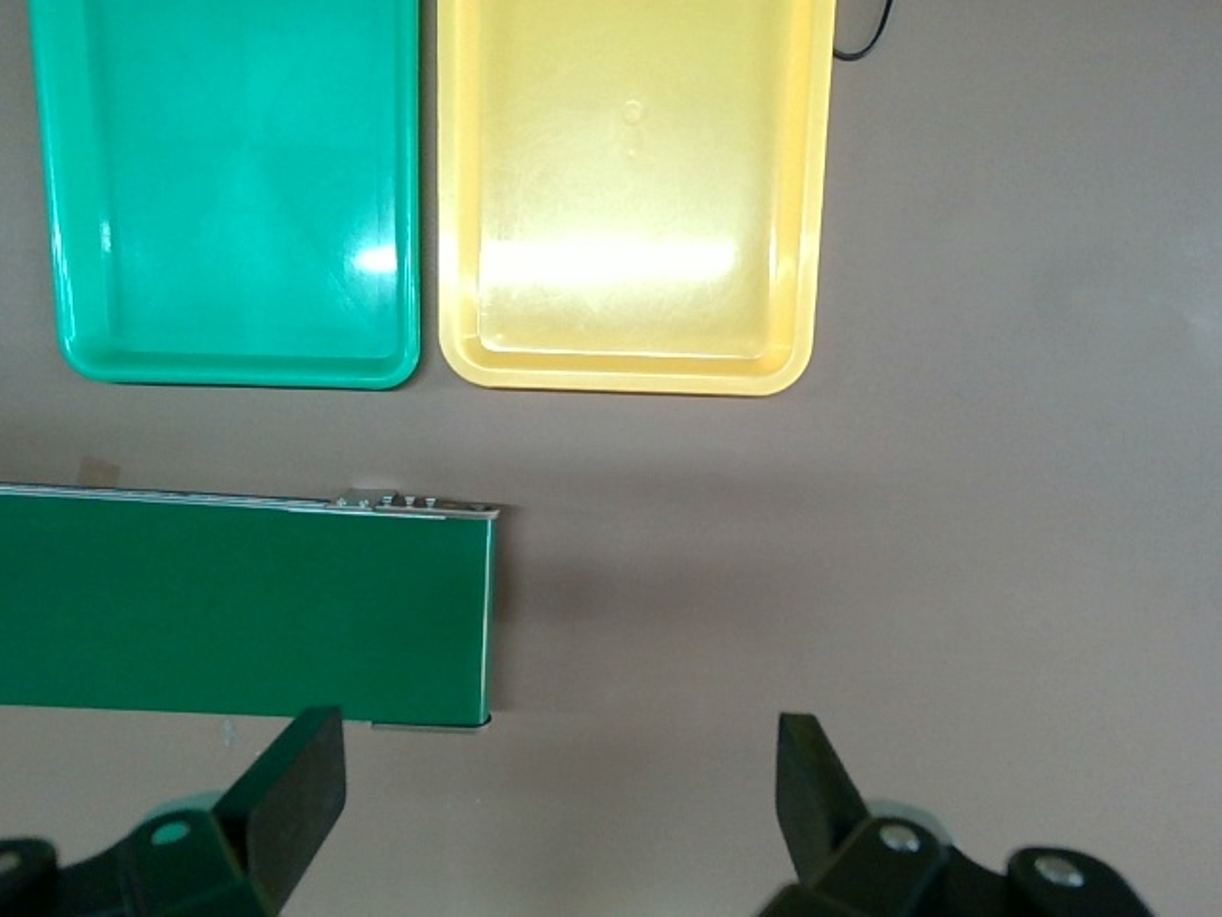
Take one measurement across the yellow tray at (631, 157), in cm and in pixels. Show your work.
Real span ≈ 26.4 cm
Opposite edges: (440, 197), (821, 197)
Span in the image = 821 - 440 = 381 px
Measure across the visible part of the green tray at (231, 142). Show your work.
Real span ≈ 25.1 cm
Opposite edges: (48, 193), (417, 193)
Span in the image = 417 - 48 = 369 px
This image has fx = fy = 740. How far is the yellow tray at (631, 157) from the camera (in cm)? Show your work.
Depth = focal length × real span / span in the image = 740 × 26.4 / 381 = 51.3 cm
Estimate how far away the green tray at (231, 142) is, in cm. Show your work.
Depth = focal length × real span / span in the image = 740 × 25.1 / 369 = 50.3 cm
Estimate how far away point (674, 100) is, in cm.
52.1
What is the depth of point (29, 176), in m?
0.519
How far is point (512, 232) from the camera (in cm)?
53.3
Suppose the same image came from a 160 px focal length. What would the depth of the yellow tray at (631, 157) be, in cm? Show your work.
Depth = focal length × real span / span in the image = 160 × 26.4 / 381 = 11.1 cm
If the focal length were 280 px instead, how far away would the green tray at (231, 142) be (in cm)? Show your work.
Depth = focal length × real span / span in the image = 280 × 25.1 / 369 = 19.0 cm
